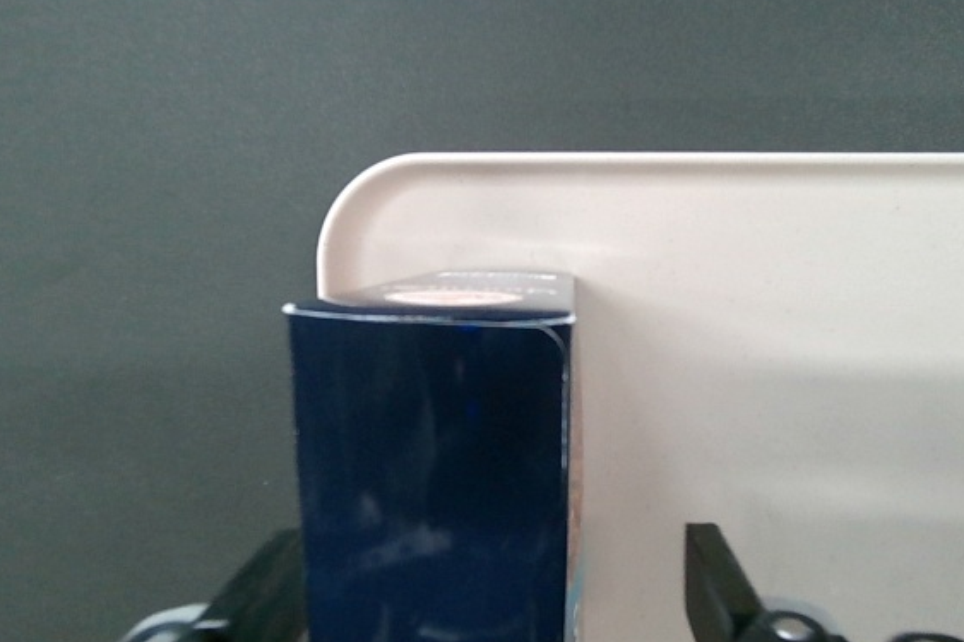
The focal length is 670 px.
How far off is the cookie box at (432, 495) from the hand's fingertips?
7.2 centimeters
